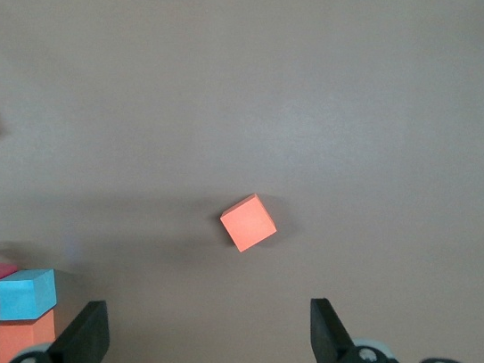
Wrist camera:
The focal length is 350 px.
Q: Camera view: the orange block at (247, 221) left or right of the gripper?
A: right
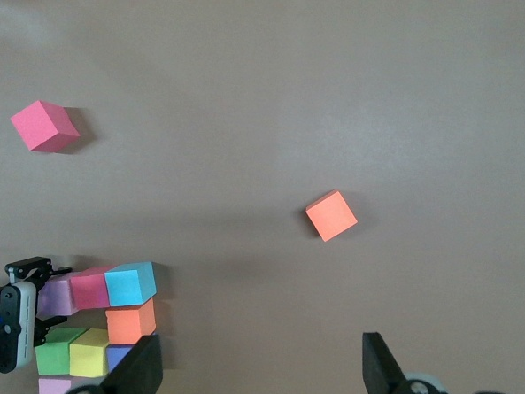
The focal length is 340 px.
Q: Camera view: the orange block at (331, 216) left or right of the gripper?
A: right
